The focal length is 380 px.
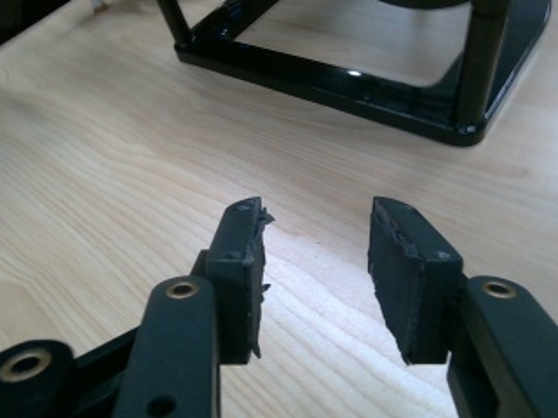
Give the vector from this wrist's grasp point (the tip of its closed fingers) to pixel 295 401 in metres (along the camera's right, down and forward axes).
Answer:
(-0.004, 0.077, 0.051)

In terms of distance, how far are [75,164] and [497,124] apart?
0.971 ft

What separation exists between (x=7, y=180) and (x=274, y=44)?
9.59 inches

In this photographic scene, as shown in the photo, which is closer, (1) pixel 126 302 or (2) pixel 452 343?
(2) pixel 452 343

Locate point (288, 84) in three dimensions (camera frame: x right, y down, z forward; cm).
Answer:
(0.7, -9.1, 27.6)

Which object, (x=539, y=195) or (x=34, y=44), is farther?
(x=34, y=44)

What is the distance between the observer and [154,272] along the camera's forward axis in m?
0.219

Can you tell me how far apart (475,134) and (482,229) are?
0.057 m

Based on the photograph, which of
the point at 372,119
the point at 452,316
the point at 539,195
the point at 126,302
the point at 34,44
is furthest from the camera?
the point at 34,44

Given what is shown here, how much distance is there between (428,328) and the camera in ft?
0.249

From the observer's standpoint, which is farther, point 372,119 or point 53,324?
point 372,119

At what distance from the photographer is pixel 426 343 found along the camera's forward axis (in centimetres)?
7.7

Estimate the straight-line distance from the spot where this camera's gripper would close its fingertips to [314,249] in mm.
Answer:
92

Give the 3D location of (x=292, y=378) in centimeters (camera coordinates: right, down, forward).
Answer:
(0.6, 7.6, 16.9)

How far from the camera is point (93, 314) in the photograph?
0.212m

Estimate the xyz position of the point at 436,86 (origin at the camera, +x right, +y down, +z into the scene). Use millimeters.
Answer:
(99, -77, 234)

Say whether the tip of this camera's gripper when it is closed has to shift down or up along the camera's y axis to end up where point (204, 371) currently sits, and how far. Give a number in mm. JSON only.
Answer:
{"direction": "down", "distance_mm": 16}

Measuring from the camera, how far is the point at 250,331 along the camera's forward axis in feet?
0.253

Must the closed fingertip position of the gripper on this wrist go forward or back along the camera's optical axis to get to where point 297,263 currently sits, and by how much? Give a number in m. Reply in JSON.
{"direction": "forward", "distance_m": 0.089}

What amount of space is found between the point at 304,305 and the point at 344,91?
146 millimetres

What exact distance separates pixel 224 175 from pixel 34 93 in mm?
256

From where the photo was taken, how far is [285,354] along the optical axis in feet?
0.575

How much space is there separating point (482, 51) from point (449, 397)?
0.509ft

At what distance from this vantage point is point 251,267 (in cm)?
7.5

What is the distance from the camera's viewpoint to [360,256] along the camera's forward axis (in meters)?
0.194

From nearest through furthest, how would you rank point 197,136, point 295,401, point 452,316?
point 452,316
point 295,401
point 197,136

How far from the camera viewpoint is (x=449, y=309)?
0.074 meters
